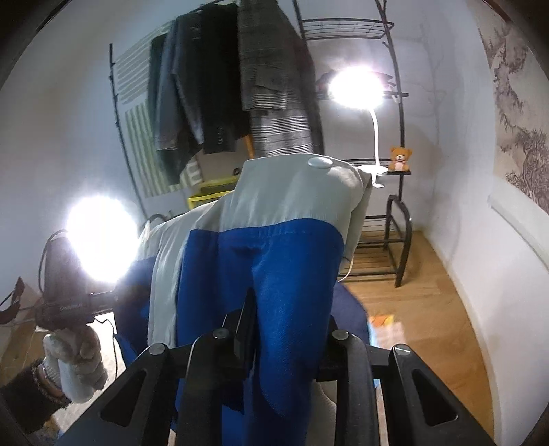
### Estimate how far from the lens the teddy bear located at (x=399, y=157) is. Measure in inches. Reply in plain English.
The distance between the camera and the teddy bear located at (x=399, y=157) comes out to 27.0 in.

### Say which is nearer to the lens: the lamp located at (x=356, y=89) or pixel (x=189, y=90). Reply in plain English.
Of the two, the lamp located at (x=356, y=89) and pixel (x=189, y=90), the one nearest the camera is the lamp located at (x=356, y=89).

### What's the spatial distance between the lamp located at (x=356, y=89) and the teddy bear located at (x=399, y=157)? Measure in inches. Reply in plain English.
The direct distance between the lamp located at (x=356, y=89) and the teddy bear located at (x=399, y=157) works out to 14.7 in.

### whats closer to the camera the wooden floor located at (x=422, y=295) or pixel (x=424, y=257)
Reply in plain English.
Between the wooden floor located at (x=422, y=295) and pixel (x=424, y=257), the lens is nearest to the wooden floor located at (x=422, y=295).

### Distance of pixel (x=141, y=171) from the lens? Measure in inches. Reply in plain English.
By my estimate, pixel (x=141, y=171) is 37.7 in from the camera.

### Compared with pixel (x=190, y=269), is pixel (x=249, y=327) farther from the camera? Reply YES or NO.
NO

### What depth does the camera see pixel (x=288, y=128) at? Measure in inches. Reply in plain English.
Relative to the camera, pixel (x=288, y=128) sits at a depth of 24.2 in.

